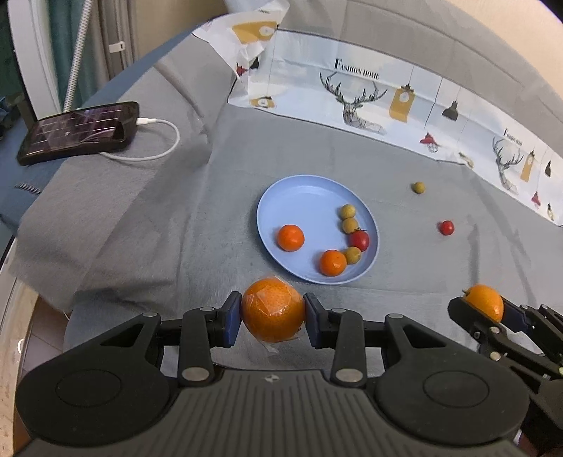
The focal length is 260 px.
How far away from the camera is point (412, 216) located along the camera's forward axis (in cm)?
46.7

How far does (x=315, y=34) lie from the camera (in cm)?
51.1

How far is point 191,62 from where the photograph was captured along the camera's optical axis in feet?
1.101

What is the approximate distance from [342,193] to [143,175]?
1.046 feet

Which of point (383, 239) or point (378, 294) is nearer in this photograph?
point (378, 294)

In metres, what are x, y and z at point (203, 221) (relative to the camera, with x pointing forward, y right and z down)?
(0.384, -0.107, -0.020)

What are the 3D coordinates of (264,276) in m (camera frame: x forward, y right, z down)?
(0.351, -0.014, 0.056)

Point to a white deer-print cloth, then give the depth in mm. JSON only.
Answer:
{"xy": [369, 95], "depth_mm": 618}

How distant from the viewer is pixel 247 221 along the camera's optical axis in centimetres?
39.5

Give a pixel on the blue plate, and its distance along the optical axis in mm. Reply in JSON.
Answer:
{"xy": [299, 197], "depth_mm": 428}

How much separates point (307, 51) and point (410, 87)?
300mm

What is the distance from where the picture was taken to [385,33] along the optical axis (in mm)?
477

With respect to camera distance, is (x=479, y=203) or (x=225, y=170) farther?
(x=479, y=203)

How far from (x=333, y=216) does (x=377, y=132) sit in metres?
0.338

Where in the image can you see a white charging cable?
(177,137)

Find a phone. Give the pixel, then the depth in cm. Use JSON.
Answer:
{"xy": [79, 132], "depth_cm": 21.4}

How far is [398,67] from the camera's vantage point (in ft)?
1.769

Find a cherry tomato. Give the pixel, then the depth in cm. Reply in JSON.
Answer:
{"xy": [360, 240], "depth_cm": 38.6}

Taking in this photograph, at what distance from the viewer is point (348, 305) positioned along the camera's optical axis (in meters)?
0.350

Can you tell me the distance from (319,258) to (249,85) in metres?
0.514

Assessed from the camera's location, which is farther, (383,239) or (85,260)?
(383,239)

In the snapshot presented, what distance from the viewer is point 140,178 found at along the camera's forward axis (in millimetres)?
240
